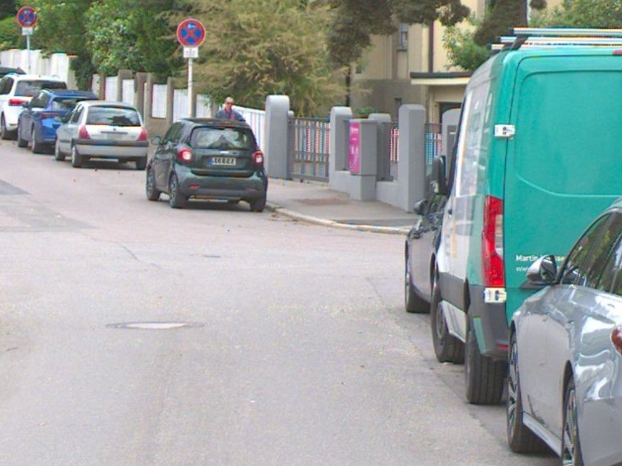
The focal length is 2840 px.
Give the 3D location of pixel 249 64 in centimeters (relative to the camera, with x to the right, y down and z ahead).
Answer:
(-138, -374, 6363)

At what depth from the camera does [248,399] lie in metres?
18.5

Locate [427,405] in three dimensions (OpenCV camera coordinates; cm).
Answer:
(76, 112, 1855)

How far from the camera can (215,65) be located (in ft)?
226

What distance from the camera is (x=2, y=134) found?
237 ft

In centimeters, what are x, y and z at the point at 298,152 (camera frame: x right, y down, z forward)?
(-26, -165, 5880)

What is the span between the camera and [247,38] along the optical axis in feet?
213

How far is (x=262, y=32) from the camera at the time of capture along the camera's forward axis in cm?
6489

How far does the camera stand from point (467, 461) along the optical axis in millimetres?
15341

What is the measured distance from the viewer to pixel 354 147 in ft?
183

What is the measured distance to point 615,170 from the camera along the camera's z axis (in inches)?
699

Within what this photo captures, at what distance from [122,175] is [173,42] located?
14.7m

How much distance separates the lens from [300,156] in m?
58.8
